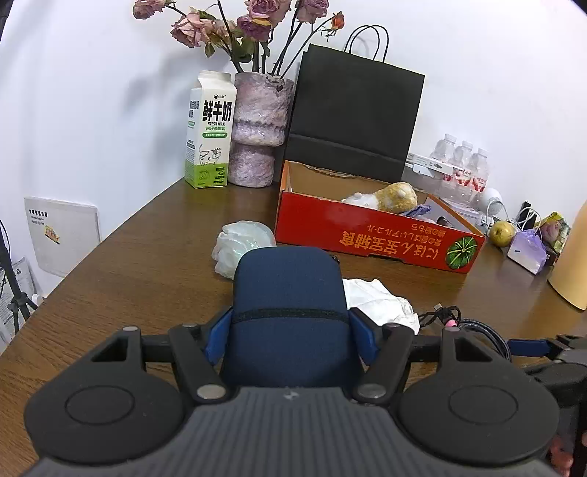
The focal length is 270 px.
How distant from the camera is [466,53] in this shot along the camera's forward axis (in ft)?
1.587

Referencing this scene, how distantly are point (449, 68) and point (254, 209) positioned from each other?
0.621 meters

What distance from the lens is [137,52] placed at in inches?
19.46

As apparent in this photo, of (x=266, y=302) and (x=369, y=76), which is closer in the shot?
(x=266, y=302)

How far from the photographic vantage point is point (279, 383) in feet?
0.330

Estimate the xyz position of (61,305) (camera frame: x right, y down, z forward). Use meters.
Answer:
(-0.209, 0.055, 0.178)

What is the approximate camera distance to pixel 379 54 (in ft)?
1.692

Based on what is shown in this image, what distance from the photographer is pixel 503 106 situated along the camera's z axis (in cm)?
54.1

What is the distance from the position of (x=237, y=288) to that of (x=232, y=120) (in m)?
0.434

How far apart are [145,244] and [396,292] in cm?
30.5

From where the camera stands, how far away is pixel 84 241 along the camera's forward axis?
0.729 metres

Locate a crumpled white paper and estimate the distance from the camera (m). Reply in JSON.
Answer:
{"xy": [378, 297], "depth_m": 0.221}

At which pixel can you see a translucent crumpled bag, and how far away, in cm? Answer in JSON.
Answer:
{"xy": [239, 242], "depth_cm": 23.8}

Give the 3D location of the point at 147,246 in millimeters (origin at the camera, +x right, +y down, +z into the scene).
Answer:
(-172, 2, 295)

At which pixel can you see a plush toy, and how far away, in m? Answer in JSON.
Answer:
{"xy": [398, 196], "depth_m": 0.413}

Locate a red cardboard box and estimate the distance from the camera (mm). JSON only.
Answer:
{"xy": [367, 235], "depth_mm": 350}

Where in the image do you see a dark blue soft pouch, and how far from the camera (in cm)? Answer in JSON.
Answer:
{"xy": [290, 294], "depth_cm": 13.3}

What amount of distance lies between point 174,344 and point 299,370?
0.051 metres

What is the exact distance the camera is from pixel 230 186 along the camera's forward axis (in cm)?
54.5

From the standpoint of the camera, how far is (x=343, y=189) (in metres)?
0.547

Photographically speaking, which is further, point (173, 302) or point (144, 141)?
point (144, 141)

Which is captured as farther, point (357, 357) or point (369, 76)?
point (369, 76)

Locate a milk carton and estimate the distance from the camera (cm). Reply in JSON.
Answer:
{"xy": [209, 132], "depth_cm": 46.0}
